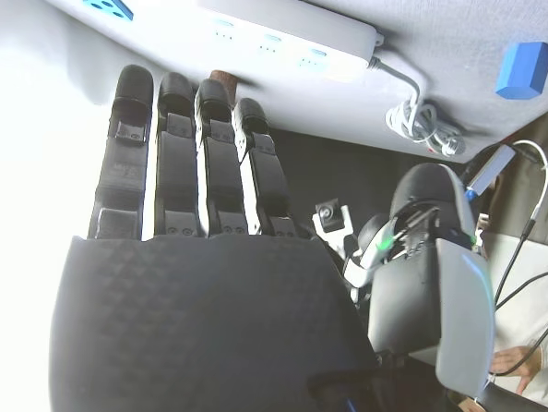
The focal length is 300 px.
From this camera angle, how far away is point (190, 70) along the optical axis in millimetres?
519

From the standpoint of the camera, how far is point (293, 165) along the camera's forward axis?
29.02 inches

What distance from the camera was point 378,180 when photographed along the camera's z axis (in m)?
0.698

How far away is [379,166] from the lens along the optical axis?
2.297ft

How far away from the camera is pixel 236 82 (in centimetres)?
50.2

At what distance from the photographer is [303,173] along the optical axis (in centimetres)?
73.0

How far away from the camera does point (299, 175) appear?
0.731 m

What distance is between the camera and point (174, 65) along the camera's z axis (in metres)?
0.512
